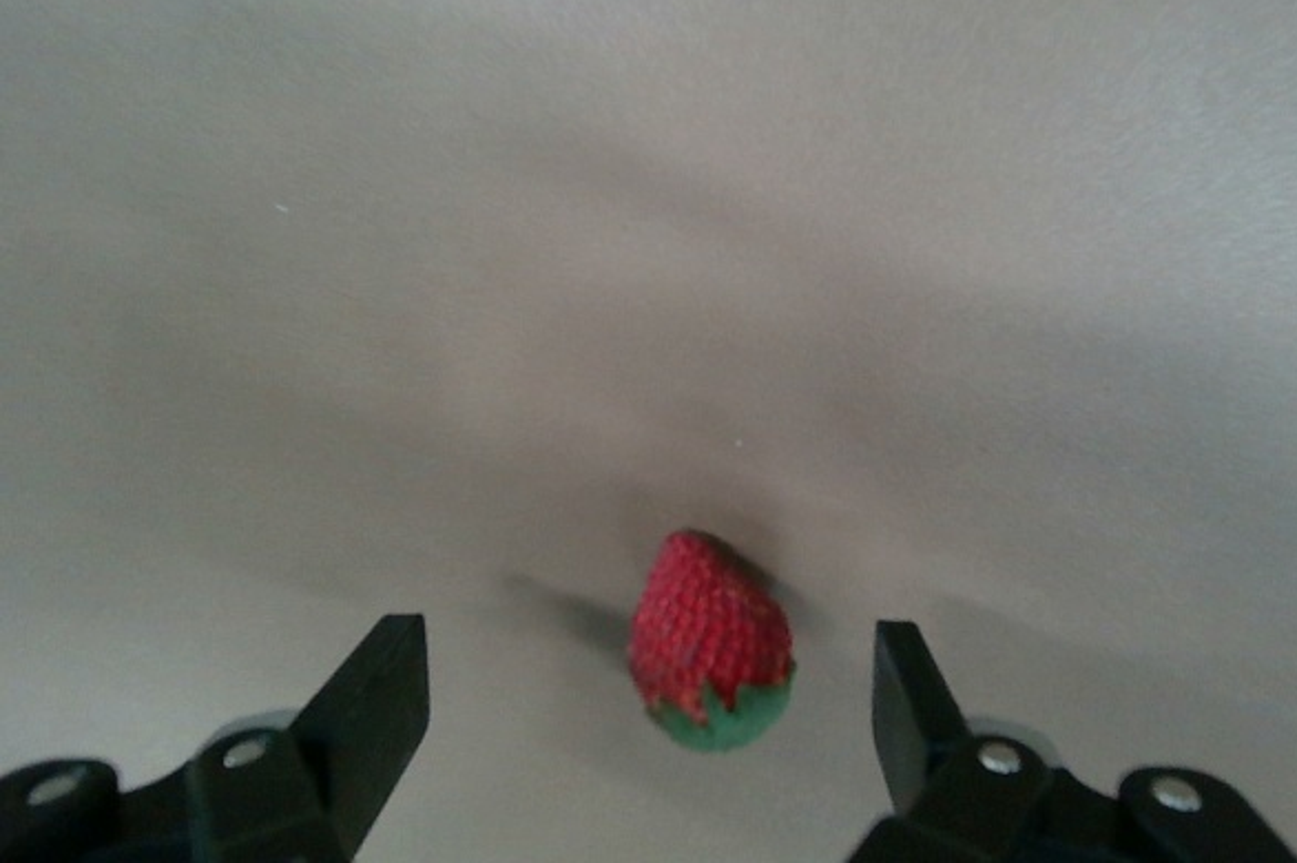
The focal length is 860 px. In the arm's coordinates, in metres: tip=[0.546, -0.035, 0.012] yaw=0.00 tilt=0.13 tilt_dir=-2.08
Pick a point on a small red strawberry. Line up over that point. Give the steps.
Small red strawberry: pixel (711, 636)
Spot straight below the gripper: (657, 647)
Gap right in the picture: about 0.011 m
Gap up in the picture: about 0.009 m
Picture right, in the arm's axes = (cos(yaw), sin(yaw)) = (cos(0.00), sin(0.00)) = (1.000, 0.000)
Picture up, in the arm's axes = (-sin(yaw), cos(yaw)) = (0.000, 1.000)
Move = gap right * picture right + gap up * picture up = 0.011 * (1.000, 0.000) + 0.009 * (0.000, 1.000) = (0.011, 0.009) m
New position = tip + move = (0.546, -0.035) + (0.011, 0.009) = (0.557, -0.026) m
Length of the move = sqrt(0.011^2 + 0.009^2) = 0.014 m
Already lined up (within 0.02 m)? 0.014 < 0.02, so yes
